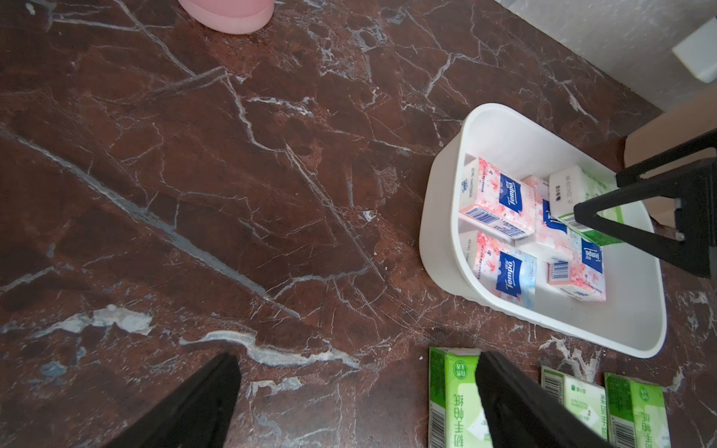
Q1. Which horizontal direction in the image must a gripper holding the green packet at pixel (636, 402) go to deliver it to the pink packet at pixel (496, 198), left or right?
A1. Left

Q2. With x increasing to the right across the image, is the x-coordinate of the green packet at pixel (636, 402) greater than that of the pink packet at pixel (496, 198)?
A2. Yes

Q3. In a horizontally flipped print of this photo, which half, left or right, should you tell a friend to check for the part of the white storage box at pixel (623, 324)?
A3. Left

